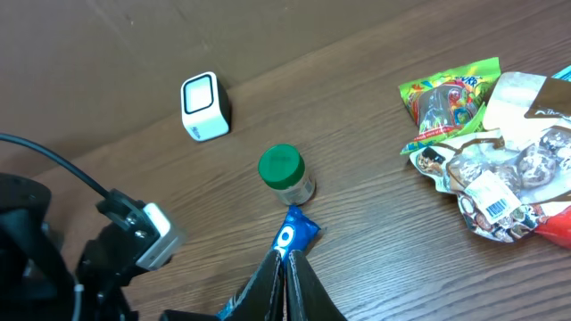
Taking the surface at (533, 274) as the reference, the surface at (144, 156) is farther away by 38 cm.
Taking the surface at (430, 49) as the reference, the surface at (173, 140) is farther away by 14 cm.
From the lens, the surface at (347, 53) is about 63 cm away.
The distance of the surface at (347, 53) from the surface at (315, 54) is about 8 cm.
From the viewpoint of this photo, the surface at (280, 20) is 62 cm away.
The range from the camera to the surface at (315, 54) is 67 cm.
